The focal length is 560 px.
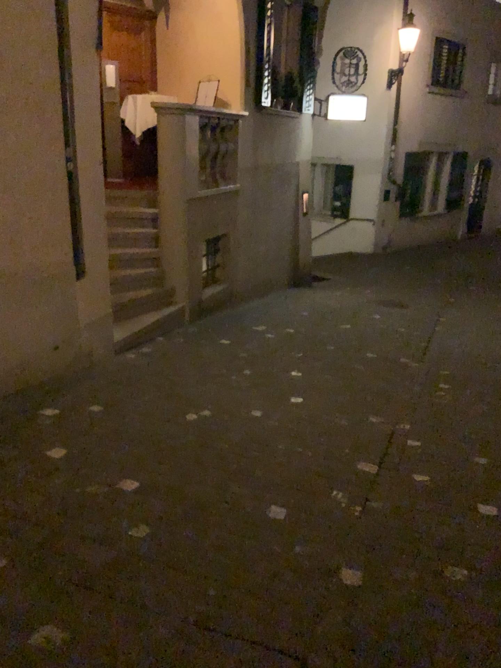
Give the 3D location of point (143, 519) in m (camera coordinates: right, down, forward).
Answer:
(-0.47, 0.85, 2.46)

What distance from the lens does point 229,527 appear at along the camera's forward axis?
2484 millimetres

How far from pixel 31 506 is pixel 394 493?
70.7 inches

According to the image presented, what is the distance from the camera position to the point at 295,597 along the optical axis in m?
2.09

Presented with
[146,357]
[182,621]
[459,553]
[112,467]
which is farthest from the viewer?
[146,357]

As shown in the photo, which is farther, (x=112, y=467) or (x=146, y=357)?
(x=146, y=357)

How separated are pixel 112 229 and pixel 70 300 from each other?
84 cm

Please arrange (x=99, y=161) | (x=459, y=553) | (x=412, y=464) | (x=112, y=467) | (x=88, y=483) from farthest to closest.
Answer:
(x=99, y=161)
(x=412, y=464)
(x=112, y=467)
(x=88, y=483)
(x=459, y=553)

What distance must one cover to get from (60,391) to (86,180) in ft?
5.17

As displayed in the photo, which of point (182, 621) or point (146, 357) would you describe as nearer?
point (182, 621)

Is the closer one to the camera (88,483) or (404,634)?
(404,634)

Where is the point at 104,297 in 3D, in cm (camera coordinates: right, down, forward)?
(-120, -24, 461)

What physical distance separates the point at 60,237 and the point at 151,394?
1.28 meters

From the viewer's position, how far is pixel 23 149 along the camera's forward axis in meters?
3.49

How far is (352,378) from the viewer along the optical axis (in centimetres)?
485

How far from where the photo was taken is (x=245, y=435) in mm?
3496

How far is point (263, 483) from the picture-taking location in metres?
2.92

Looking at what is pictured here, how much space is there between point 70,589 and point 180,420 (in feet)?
5.47

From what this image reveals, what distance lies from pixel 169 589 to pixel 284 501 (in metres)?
0.85

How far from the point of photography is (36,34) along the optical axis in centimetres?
345

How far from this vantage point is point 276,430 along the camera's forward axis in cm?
363

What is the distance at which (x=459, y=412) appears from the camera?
4.26m

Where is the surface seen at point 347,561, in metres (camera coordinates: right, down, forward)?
(0.41, 0.98, 2.33)
